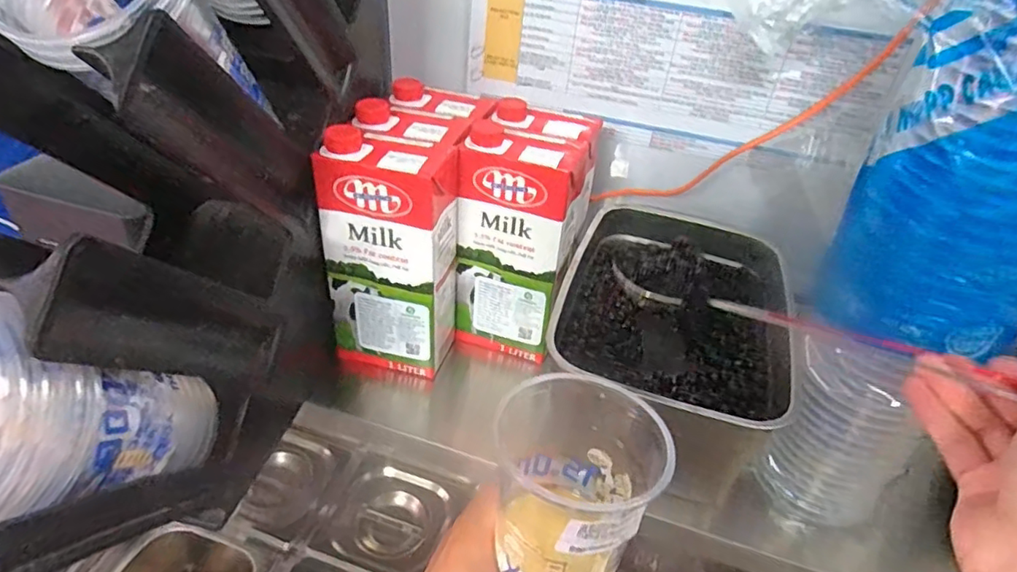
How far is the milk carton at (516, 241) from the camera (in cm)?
51.4
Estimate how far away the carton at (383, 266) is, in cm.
48.5
